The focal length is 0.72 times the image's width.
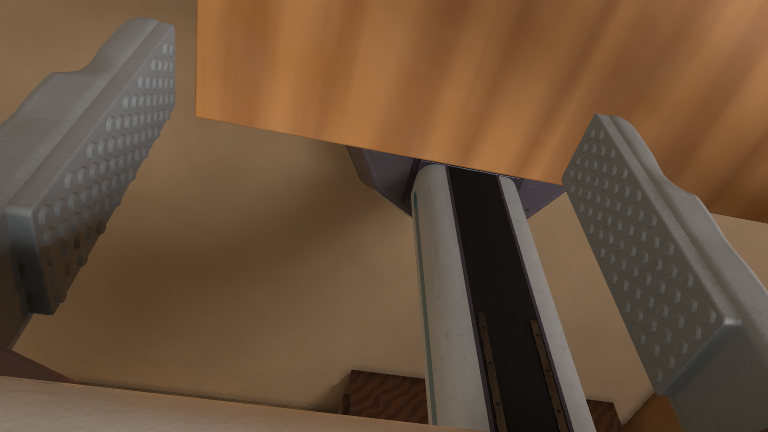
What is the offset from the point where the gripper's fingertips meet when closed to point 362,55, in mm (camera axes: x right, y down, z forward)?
(-14, -75, 214)

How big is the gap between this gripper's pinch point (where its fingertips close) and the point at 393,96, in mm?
238

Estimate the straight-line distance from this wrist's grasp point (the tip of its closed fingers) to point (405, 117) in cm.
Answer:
24.6

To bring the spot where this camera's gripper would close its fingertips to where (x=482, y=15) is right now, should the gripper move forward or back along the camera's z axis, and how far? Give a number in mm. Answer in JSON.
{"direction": "forward", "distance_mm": 199}

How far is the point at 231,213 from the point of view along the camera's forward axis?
59.58 inches

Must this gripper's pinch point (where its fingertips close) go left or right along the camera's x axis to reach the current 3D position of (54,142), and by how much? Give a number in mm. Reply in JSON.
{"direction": "left", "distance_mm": 52}

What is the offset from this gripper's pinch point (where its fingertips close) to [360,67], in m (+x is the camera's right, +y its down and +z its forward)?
(-0.016, -0.069, 0.219)

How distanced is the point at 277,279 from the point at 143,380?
73.3 centimetres

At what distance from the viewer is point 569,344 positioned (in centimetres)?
188.6

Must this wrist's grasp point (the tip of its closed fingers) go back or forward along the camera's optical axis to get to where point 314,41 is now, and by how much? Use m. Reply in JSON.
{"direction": "forward", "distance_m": 0.208}

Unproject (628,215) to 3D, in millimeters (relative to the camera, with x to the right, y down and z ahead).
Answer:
(53, 0, 122)

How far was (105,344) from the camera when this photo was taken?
1.858 metres

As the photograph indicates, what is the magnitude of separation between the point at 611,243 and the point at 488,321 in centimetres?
69.3

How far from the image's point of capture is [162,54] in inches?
4.87

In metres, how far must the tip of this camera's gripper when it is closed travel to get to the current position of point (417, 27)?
0.223

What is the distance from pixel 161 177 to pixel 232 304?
493 millimetres

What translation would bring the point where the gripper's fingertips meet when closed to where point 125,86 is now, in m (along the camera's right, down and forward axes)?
(-0.049, 0.003, -0.039)

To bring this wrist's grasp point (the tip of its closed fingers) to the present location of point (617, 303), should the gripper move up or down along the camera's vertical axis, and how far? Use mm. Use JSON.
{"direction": "down", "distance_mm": 46}

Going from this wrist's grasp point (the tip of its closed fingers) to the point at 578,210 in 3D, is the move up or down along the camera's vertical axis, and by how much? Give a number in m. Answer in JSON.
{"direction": "down", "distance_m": 0.026}

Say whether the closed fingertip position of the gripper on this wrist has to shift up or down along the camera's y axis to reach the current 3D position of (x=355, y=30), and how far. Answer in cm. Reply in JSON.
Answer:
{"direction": "up", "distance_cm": 8.8}
